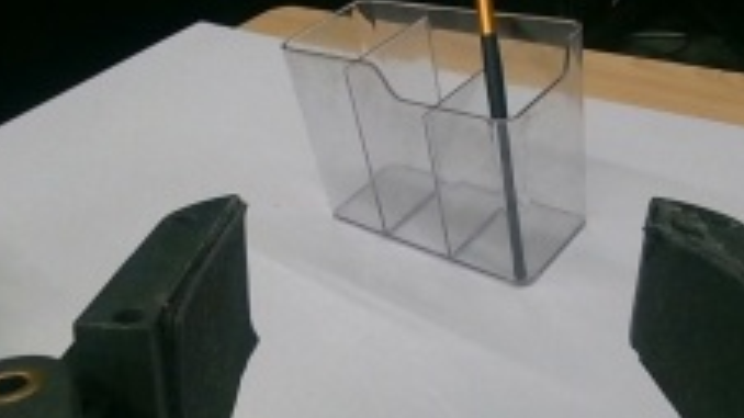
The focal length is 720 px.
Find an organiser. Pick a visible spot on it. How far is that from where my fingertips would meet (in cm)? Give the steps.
Where the fingertips would meet: at (444, 275), depth ≈ 11.2 cm
Organiser: at (406, 133), depth ≈ 31.1 cm
Ahead = object depth − fingertip depth = 31.1 − 11.2 = 19.9 cm
Right of the fingertips ≈ -0.1 cm
Down from the fingertips ≈ -5.0 cm
Total distance = √(ahead² + right² + down²) = √(19.9² + (-0.1)² + (-5.0)²) = 20.5 cm
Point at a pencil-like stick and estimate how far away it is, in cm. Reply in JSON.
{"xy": [492, 60], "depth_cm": 31.5}
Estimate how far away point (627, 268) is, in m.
0.322
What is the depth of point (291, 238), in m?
0.389
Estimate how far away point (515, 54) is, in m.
0.321
